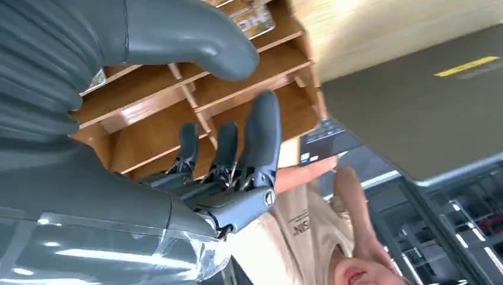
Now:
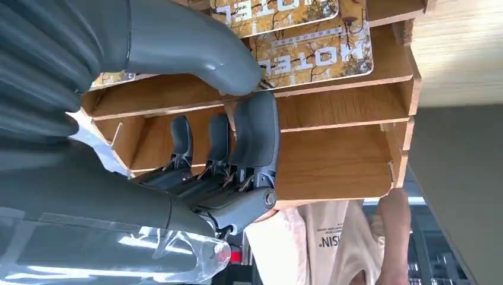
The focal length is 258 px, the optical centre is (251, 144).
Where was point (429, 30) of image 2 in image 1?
[310, 20]
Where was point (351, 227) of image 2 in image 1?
[316, 213]
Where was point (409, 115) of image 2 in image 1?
[309, 59]
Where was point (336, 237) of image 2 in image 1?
[305, 222]
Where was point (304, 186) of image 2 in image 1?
hidden
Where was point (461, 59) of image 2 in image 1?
[338, 37]
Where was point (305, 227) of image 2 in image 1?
[277, 222]
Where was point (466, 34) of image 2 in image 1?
[333, 19]
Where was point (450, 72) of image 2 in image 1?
[335, 48]
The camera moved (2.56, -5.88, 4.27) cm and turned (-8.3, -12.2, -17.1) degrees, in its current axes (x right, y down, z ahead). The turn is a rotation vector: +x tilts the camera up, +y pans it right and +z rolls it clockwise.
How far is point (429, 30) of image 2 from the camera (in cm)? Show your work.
Same point in image 1: (310, 20)
Lens distortion: small
Without the rotation = (310, 20) rotated by (8.3, 12.2, 17.1) degrees = (427, -7)
Parallax in y = -7 - 30 = -37 px
Pixels from centre = -7 - 144 = -151 px
Depth = (focal length * move down - pixels from centre * move ahead) / parallax = (258 * (-5.88) - (-151) * 4.27) / (-37) = (-1517.04 - (-644.77)) / (-37) = -872.27 / (-37) = 23.6 cm
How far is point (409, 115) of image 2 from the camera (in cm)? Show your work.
Same point in image 1: (309, 59)
Lens distortion: small
Without the rotation = (309, 59) rotated by (8.3, 12.2, 17.1) degrees = (408, 39)
Parallax in y = 39 - 115 = -76 px
Pixels from centre = 39 - 144 = -105 px
Depth = (focal length * move down - pixels from centre * move ahead) / parallax = (258 * (-5.88) - (-105) * 4.27) / (-76) = (-1517.04 - (-448.35)) / (-76) = -1068.69 / (-76) = 14.1 cm
